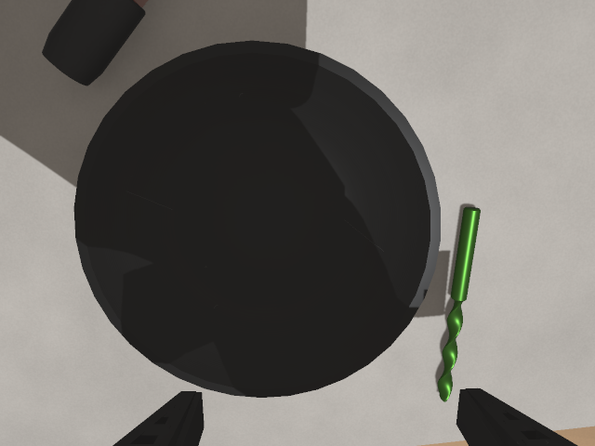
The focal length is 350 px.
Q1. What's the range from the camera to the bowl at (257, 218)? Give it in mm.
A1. 126 mm.

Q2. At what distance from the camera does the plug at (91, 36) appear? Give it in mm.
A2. 105 mm.

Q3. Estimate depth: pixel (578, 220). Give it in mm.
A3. 128 mm.

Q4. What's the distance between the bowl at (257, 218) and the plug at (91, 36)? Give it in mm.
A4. 74 mm.

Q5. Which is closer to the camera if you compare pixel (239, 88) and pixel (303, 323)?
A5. Pixel (239, 88).

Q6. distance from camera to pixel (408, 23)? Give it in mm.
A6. 115 mm.

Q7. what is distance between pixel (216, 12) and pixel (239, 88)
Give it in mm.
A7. 31 mm.

